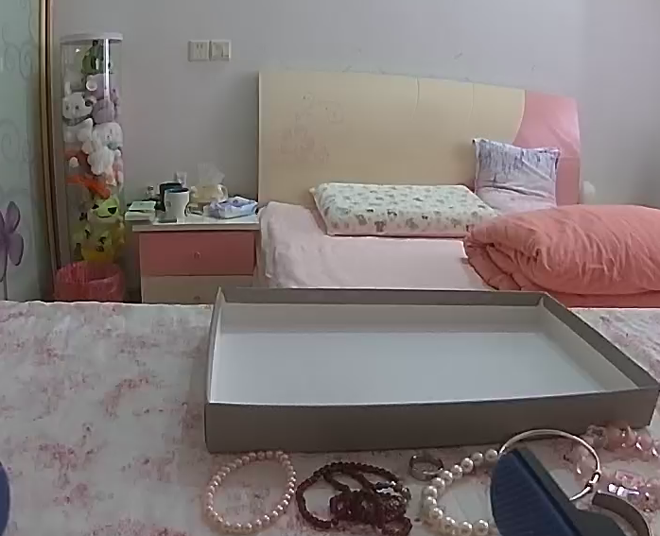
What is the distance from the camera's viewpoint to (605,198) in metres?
2.75

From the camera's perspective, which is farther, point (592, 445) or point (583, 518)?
point (592, 445)

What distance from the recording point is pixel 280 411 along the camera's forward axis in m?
0.33

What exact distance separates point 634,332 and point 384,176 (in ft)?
6.30

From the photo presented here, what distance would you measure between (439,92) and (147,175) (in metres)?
1.29

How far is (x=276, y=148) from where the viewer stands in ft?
7.64

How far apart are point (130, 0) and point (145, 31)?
0.15 m

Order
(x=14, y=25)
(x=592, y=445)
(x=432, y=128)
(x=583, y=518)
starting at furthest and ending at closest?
(x=432, y=128)
(x=14, y=25)
(x=592, y=445)
(x=583, y=518)

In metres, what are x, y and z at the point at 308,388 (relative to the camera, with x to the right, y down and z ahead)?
(-0.015, 0.088, 0.421)

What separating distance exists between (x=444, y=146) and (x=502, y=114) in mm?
320

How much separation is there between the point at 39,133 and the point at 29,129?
0.12 meters

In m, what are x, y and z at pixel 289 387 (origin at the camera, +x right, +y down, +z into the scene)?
(-0.029, 0.088, 0.423)

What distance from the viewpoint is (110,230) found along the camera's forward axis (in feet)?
6.98

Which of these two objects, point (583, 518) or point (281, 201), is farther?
point (281, 201)

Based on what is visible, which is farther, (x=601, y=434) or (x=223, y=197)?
(x=223, y=197)

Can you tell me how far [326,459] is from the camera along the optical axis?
33.8cm

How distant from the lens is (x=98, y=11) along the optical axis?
83.03 inches

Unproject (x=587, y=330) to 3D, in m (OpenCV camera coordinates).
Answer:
(0.233, 0.053, 0.484)

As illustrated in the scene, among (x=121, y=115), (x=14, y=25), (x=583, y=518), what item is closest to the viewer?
(x=583, y=518)

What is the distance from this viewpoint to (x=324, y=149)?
2.37 meters

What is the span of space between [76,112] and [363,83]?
1160 mm

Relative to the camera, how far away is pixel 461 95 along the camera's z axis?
241.6 cm

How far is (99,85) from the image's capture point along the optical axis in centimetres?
200.7
